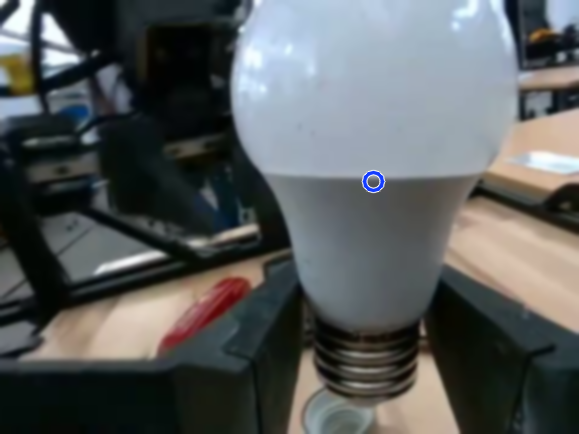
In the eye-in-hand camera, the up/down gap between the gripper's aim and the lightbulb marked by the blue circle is 4 centimetres up.
